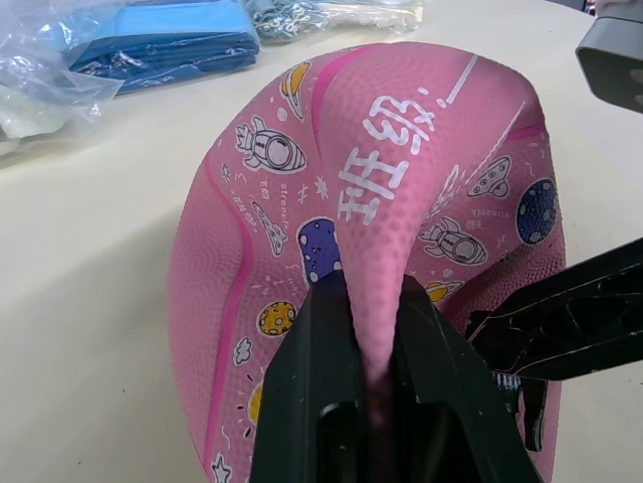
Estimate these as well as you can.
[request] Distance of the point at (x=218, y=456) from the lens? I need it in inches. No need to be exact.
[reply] 4 in.
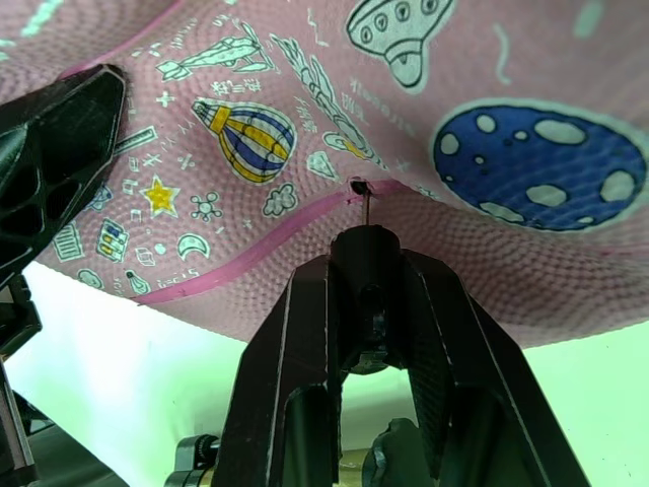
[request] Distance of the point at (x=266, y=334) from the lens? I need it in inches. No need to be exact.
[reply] 3 in.
